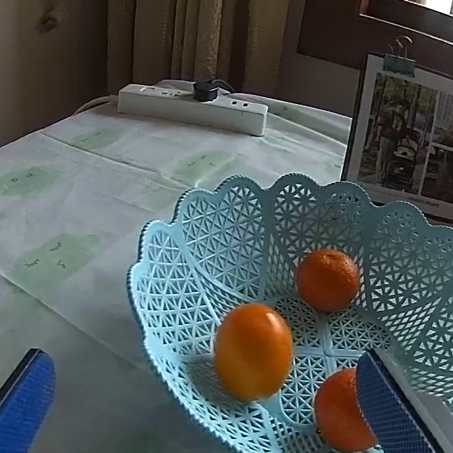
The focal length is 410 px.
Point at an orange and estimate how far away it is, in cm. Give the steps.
Pixel: (252, 340)
Edge pixels: (251, 400), (255, 303)
Size in the image = √((255 - 251)² + (400 - 303)²) = 97 px
Real size ≈ 4.5 cm
Distance from the camera = focal length × real size / size in the image = 410 × 4.5 / 97 = 19.0 cm
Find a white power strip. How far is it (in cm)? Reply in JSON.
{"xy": [170, 104], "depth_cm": 48.0}
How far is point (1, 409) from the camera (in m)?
0.077
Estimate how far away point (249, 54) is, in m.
0.729
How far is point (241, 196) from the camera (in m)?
0.259
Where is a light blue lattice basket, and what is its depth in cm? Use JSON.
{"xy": [233, 243], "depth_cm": 25.4}
